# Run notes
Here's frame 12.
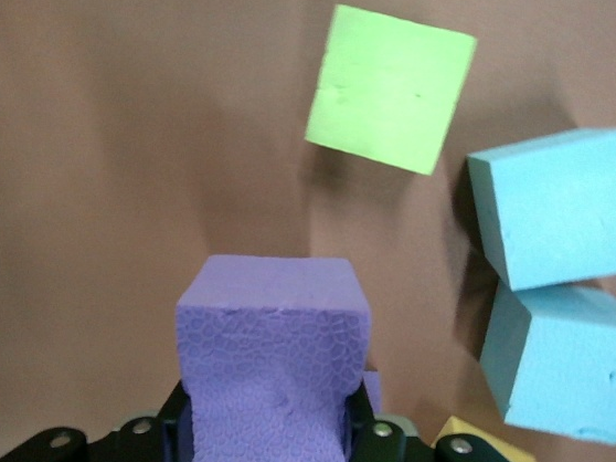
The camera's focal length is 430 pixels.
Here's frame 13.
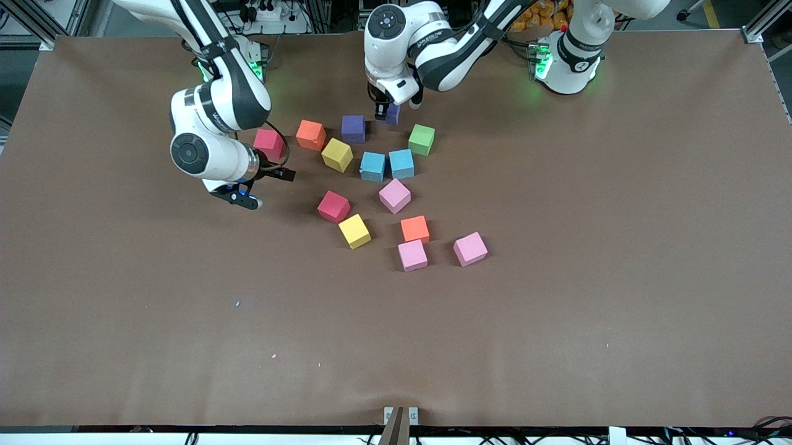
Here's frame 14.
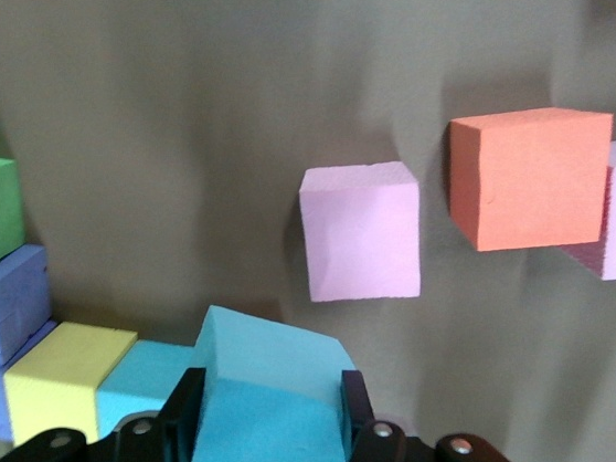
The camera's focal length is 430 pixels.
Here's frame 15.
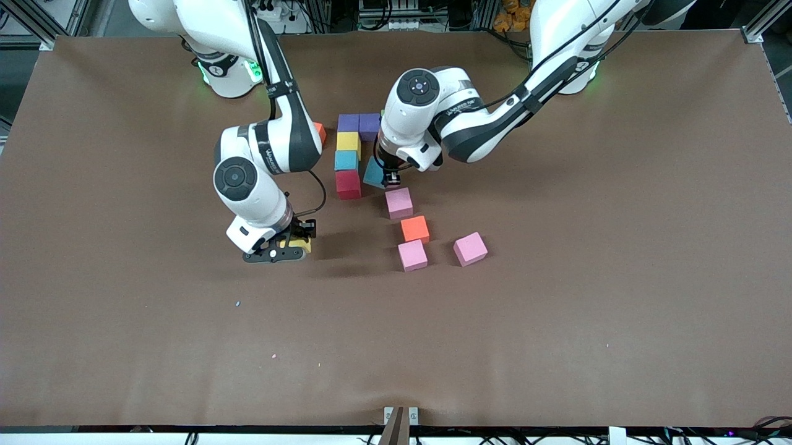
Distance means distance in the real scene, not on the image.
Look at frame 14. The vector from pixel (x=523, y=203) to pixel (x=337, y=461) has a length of 0.151 metres.
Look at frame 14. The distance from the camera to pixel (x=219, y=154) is 0.274 metres.
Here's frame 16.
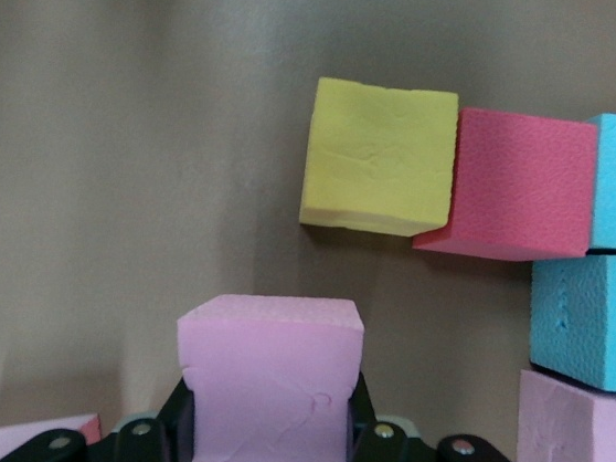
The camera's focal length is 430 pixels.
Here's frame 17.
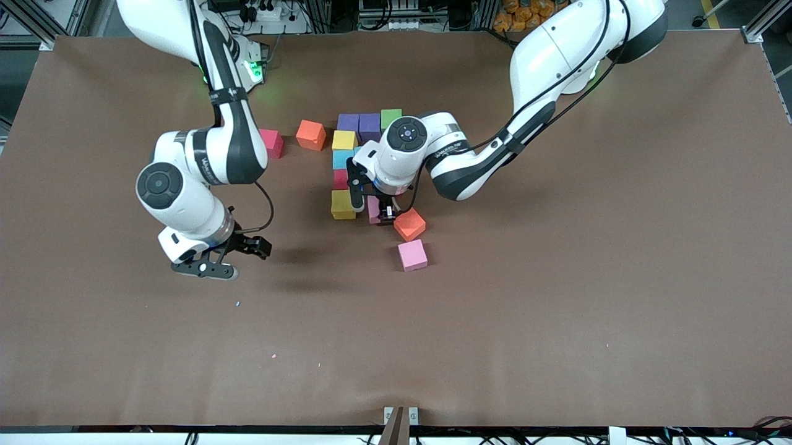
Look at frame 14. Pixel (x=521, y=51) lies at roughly 0.246 metres from the camera.
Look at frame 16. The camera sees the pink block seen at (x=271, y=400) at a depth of 0.132 metres.
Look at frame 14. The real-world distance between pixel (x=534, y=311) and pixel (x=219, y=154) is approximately 0.238 metres.
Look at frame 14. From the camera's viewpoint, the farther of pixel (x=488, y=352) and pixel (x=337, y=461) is pixel (x=488, y=352).
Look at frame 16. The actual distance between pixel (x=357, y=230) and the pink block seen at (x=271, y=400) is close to 0.128 metres.
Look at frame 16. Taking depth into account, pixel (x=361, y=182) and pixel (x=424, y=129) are 0.037 metres apart.
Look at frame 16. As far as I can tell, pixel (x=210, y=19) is 0.251 metres from the camera.
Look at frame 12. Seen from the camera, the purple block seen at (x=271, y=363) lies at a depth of 0.127 metres.
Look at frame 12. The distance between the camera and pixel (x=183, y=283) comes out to 0.288 metres.
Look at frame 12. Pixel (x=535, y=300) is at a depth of 0.218 metres.
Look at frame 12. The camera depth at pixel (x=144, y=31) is 0.259 metres.
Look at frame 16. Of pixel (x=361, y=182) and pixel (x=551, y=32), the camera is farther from pixel (x=551, y=32).
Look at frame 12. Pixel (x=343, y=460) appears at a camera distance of 0.135 metres.
